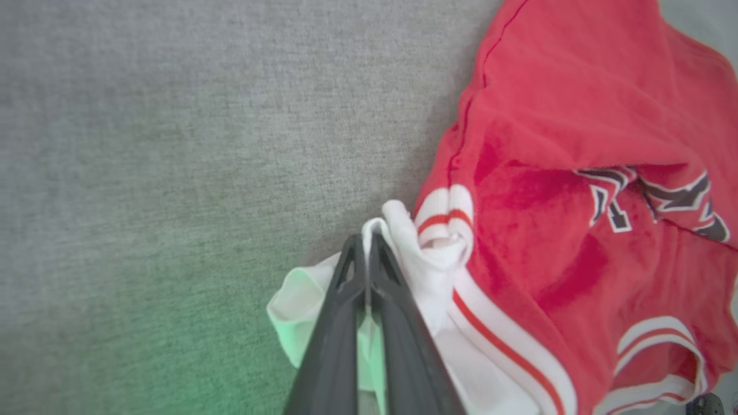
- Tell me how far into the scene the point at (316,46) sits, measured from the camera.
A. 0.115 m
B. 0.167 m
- A.
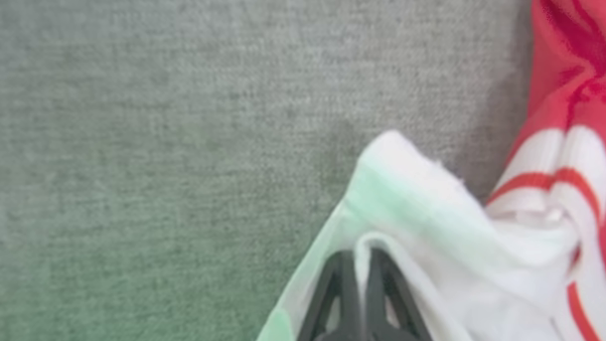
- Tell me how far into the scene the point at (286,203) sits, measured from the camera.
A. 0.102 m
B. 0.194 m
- A.
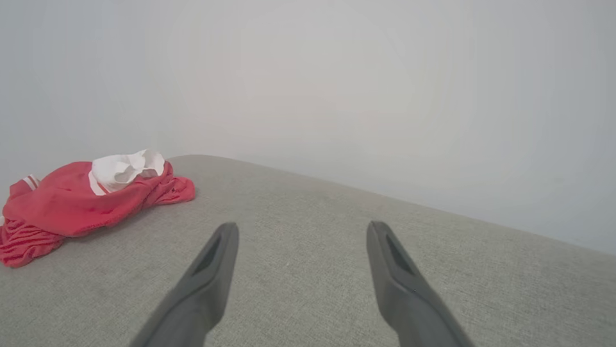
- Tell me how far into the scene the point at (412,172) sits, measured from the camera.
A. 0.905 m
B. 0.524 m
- B.
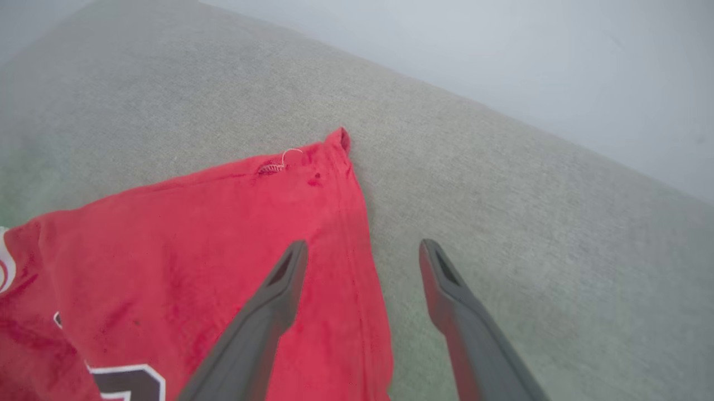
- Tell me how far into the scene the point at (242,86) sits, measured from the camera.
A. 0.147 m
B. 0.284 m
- B.
